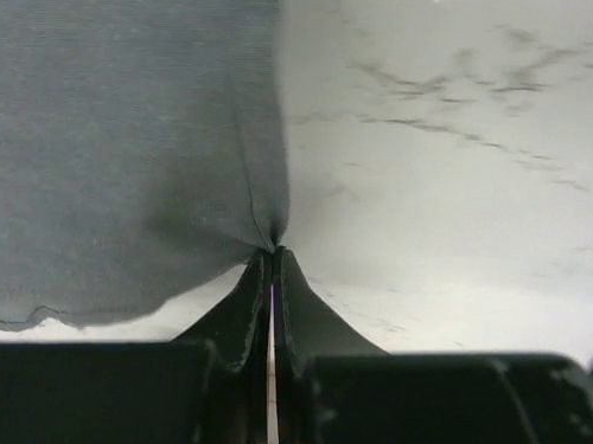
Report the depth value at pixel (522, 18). Approximately 107 millimeters.
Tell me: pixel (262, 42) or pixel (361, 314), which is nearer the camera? Pixel (262, 42) is closer.
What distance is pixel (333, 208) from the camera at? Somewhere near 144 millimeters.
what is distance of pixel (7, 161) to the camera I'd estimate 149 millimeters.
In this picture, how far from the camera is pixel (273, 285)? 114 millimeters or so.
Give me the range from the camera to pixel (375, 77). Estimated at 120 millimeters.
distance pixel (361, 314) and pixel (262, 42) It's about 100 millimeters.
